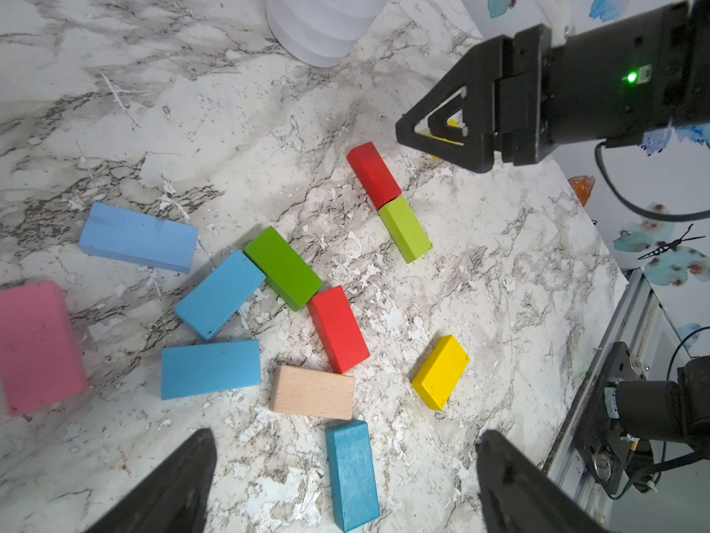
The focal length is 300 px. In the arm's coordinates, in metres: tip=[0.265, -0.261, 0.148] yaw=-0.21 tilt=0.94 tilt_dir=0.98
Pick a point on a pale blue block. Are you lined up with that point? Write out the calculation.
Pale blue block: at (125, 236)
Spot straight below the gripper: (257, 417)
Error right in the picture ≈ -0.095 m
Error up in the picture ≈ 0.101 m
Picture right, in the arm's axes = (cos(yaw), sin(yaw)) = (cos(-0.21), sin(-0.21)) = (0.978, -0.208)
Picture up, in the arm's axes = (-sin(yaw), cos(yaw)) = (0.208, 0.978)
Move = error right · picture right + error up · picture up = -0.095 · (0.978, -0.208) + 0.101 · (0.208, 0.978) = (-0.072, 0.119) m
New position = tip + move = (0.265, -0.261) + (-0.072, 0.119) = (0.193, -0.142) m
Distance to move = √((-0.072)² + 0.119²) = 0.139 m
Lined up (within 0.02 m)? 0.139 ≥ 0.02, so no
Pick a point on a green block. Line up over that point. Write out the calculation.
Green block: at (291, 278)
Spot straight below the gripper: (257, 417)
Error right in the picture ≈ 0.013 m
Error up in the picture ≈ 0.092 m
Picture right, in the arm's axes = (cos(yaw), sin(yaw)) = (cos(-0.21), sin(-0.21)) = (0.978, -0.208)
Picture up, in the arm's axes = (-sin(yaw), cos(yaw)) = (0.208, 0.978)
Move = error right · picture right + error up · picture up = 0.013 · (0.978, -0.208) + 0.092 · (0.208, 0.978) = (0.032, 0.087) m
New position = tip + move = (0.265, -0.261) + (0.032, 0.087) = (0.297, -0.174) m
Distance to move = √(0.032² + 0.087²) = 0.093 m
Already lined up (within 0.02 m)? 0.093 ≥ 0.02, so no
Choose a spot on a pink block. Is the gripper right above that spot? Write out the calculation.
Pink block: at (28, 323)
Spot straight below the gripper: (257, 417)
Error right in the picture ≈ -0.127 m
Error up in the picture ≈ 0.048 m
Picture right, in the arm's axes = (cos(yaw), sin(yaw)) = (cos(-0.21), sin(-0.21)) = (0.978, -0.208)
Picture up, in the arm's axes = (-sin(yaw), cos(yaw)) = (0.208, 0.978)
Move = error right · picture right + error up · picture up = -0.127 · (0.978, -0.208) + 0.048 · (0.208, 0.978) = (-0.114, 0.073) m
New position = tip + move = (0.265, -0.261) + (-0.114, 0.073) = (0.151, -0.188) m
Distance to move = √((-0.114)² + 0.073²) = 0.135 m
Lined up (within 0.02 m)? 0.135 ≥ 0.02, so no
